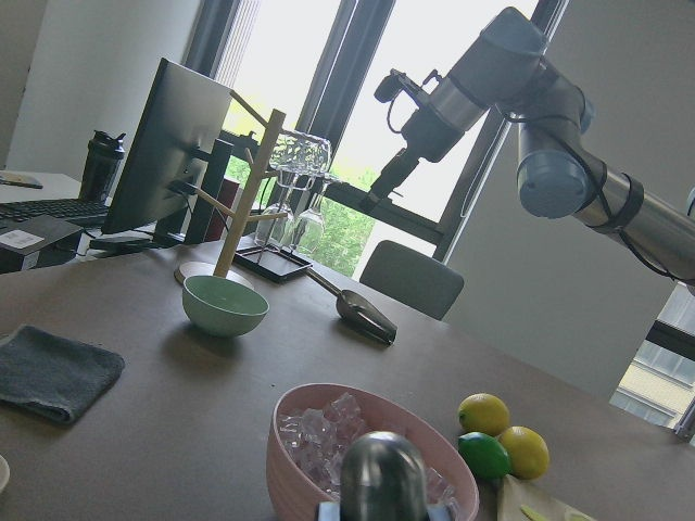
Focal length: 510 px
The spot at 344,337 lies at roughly 96 centimetres from the camera.
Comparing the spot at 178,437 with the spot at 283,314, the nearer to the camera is the spot at 178,437.
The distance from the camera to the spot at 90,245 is 111 centimetres.
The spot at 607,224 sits 64 centimetres from the camera.
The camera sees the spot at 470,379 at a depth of 101 centimetres.
